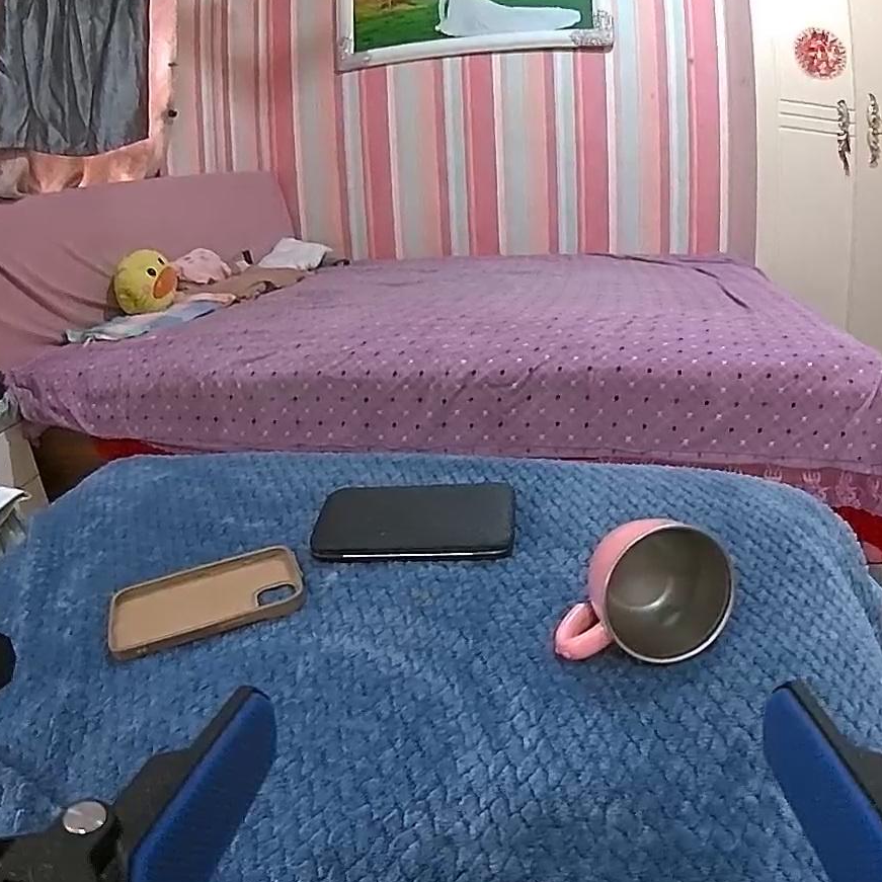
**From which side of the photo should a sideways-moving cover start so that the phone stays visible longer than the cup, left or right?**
Right

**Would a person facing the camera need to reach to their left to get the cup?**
Yes

